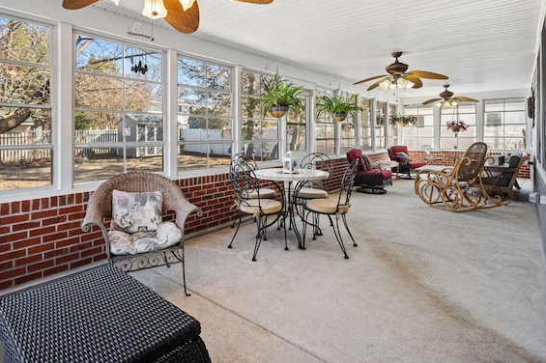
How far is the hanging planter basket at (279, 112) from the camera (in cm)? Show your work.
Opposite edges: (268, 110), (288, 111)
Actual span ≈ 27.3 cm
Apparent span = √((288 - 268)² + (111 - 110)²) = 20 px
Focal length ≈ 330 px
Depth = focal length × actual span / apparent span = 330 × 27.3 / 20 = 450.4 cm
